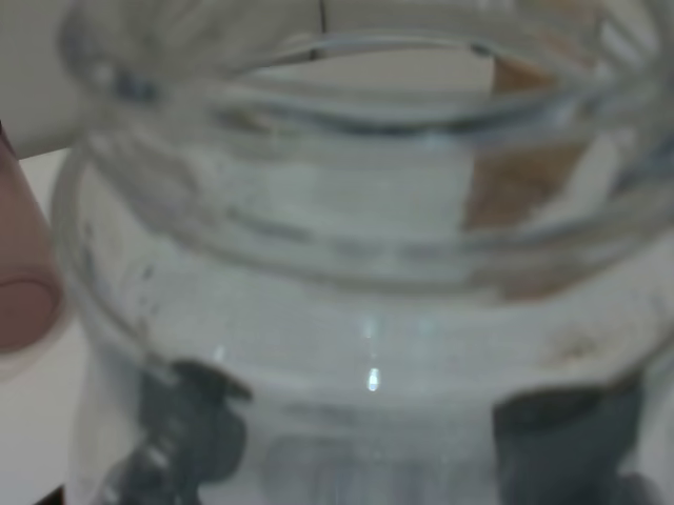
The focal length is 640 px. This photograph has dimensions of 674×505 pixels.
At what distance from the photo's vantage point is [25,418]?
0.241 metres

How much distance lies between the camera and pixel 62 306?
276 millimetres

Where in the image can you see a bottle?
(516, 179)

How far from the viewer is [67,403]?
245mm
